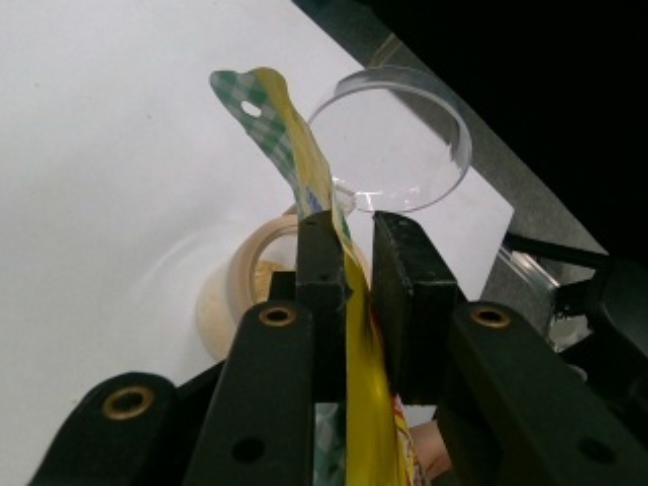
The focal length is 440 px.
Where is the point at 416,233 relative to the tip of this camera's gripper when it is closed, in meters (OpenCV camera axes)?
(0.014, -0.010, -0.014)

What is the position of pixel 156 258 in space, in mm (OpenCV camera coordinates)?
(-111, 10, 289)

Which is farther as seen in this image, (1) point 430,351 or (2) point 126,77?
(2) point 126,77

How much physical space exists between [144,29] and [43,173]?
143mm

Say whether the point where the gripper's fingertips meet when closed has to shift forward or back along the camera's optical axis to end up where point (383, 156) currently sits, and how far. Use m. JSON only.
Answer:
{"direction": "forward", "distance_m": 0.105}

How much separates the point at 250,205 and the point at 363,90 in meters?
0.167

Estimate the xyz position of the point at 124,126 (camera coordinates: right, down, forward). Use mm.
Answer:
(-141, -82, 306)

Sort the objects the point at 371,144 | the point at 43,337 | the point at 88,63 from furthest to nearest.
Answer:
the point at 88,63, the point at 43,337, the point at 371,144

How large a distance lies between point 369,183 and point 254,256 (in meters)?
0.071

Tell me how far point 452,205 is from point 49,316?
1.141 feet

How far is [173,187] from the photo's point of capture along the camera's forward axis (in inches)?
12.17

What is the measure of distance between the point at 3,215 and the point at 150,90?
0.135 meters

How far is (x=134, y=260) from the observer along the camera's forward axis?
282 mm

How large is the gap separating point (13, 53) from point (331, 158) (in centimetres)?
23.6

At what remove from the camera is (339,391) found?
0.268 feet

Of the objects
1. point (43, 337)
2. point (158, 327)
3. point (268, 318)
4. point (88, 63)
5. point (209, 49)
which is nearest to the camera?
point (268, 318)

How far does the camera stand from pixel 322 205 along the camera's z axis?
0.133m

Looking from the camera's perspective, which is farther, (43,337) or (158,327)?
(158,327)

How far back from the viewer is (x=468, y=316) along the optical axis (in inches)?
2.96

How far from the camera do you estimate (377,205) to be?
0.235 meters

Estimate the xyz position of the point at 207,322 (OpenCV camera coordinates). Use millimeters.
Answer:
(-76, 52, 283)

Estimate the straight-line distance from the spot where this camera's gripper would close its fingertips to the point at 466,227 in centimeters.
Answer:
34.6

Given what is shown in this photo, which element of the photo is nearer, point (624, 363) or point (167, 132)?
point (167, 132)

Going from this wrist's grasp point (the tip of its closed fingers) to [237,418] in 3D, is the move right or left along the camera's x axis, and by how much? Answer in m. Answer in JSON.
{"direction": "left", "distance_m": 0.017}

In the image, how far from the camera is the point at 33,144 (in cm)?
27.4

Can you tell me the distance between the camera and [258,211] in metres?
0.335

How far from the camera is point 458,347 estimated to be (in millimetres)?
72
